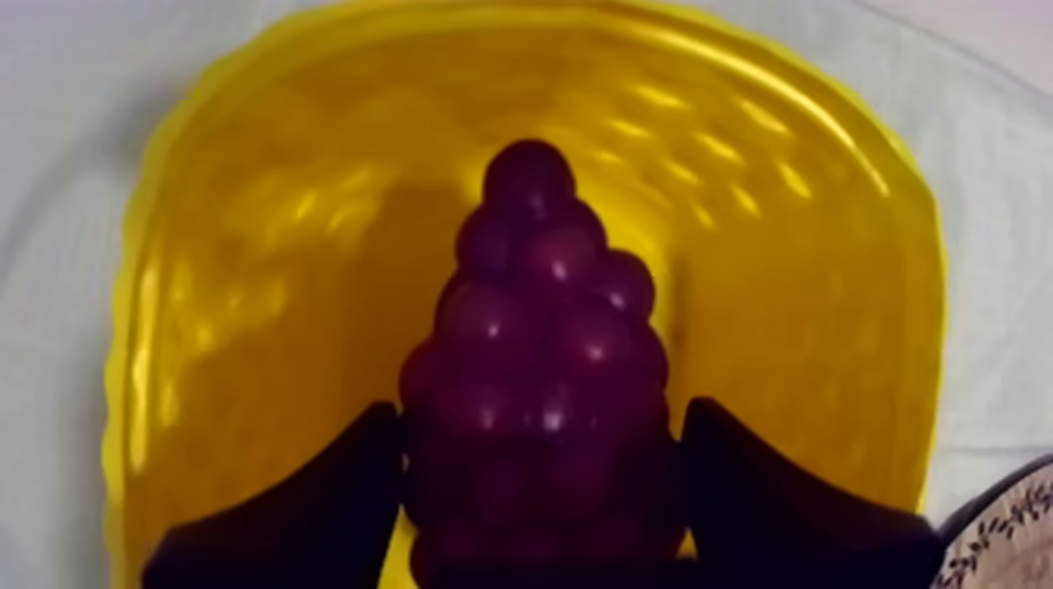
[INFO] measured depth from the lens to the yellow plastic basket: 177 millimetres
